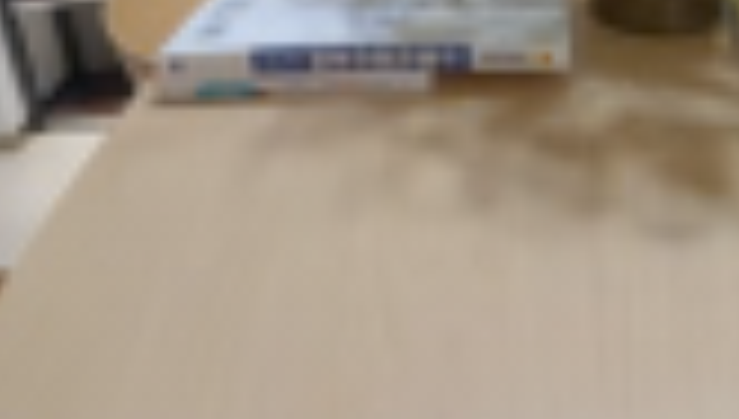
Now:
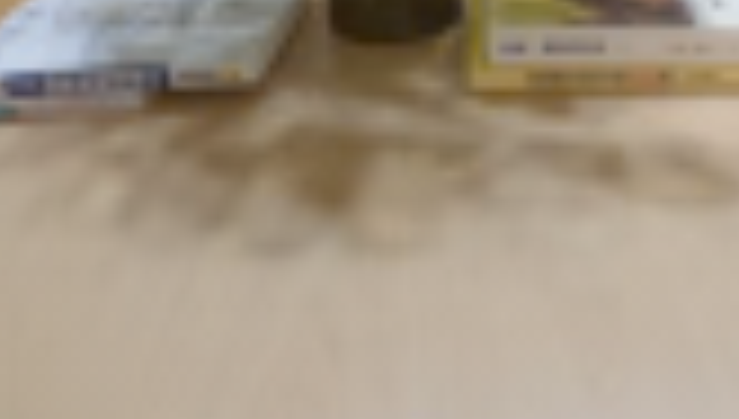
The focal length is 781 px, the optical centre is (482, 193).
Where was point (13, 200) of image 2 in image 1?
[308, 184]
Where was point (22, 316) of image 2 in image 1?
[389, 312]
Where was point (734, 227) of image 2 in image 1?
out of view
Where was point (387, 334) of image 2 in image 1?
out of view
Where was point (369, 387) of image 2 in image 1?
out of view
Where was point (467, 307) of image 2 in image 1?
out of view
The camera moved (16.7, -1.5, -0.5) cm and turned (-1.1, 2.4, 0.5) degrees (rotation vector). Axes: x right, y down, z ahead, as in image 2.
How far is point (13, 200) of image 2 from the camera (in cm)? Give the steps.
Same point in image 1: (308, 184)
Lens distortion: too large to triangulate
Depth ≈ 39.4 cm
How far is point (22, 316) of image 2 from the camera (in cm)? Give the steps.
Same point in image 1: (389, 312)
Lens distortion: too large to triangulate
Depth ≈ 31.9 cm
